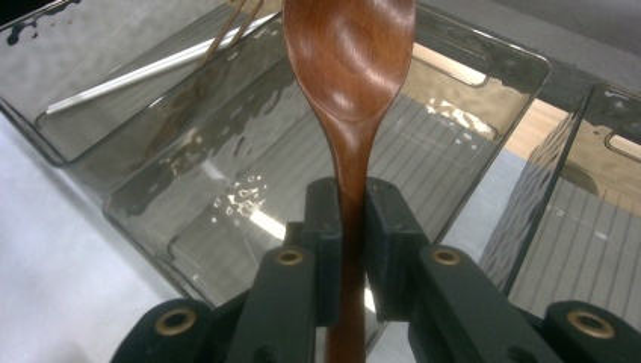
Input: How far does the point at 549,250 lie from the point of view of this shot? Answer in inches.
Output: That's 9.3 inches.
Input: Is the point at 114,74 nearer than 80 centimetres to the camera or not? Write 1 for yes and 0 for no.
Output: 1
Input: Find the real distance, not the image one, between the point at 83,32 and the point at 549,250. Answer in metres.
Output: The distance is about 0.421 metres.
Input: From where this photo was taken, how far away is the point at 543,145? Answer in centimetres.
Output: It's roughly 25.0 centimetres from the lens.
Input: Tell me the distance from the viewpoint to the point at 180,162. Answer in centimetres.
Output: 20.5 centimetres, roughly.
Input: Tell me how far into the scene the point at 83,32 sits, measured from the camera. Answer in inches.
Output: Roughly 11.4 inches from the viewpoint.
